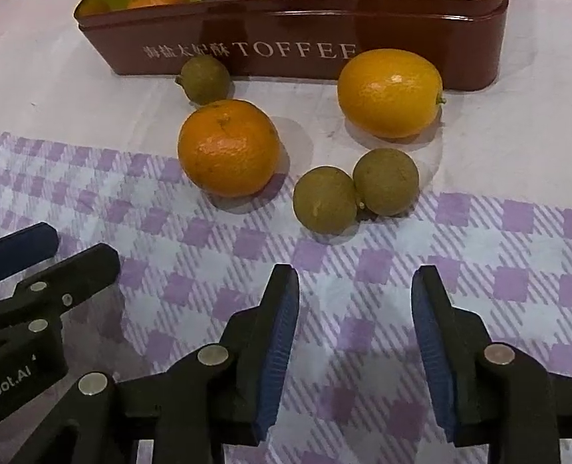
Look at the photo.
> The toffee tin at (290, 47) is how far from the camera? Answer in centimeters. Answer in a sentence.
The z-distance from the camera to the toffee tin at (290, 47) is 16.8 centimeters.
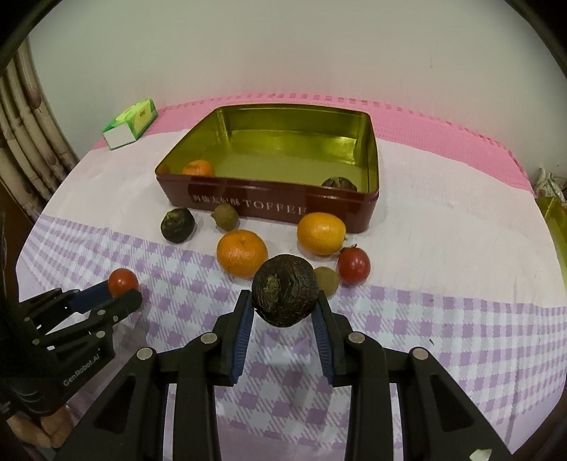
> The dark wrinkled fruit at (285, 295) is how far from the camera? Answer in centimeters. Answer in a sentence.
The z-distance from the camera to the dark wrinkled fruit at (285, 295) is 10.3 centimeters.
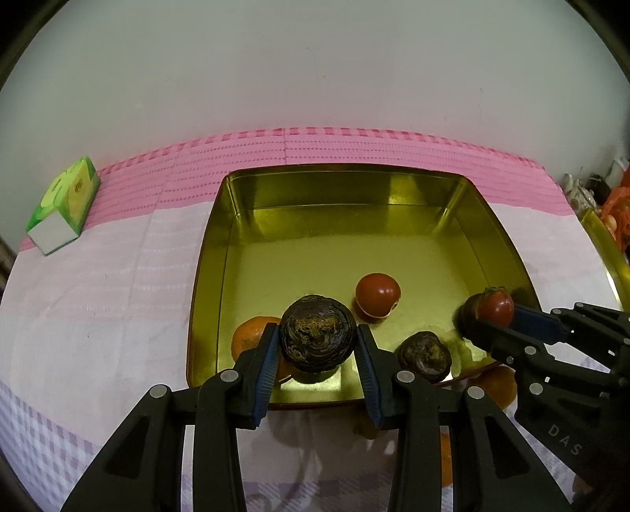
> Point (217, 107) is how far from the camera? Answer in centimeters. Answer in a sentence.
The z-distance from the camera to point (217, 107) is 27.6 centimeters.
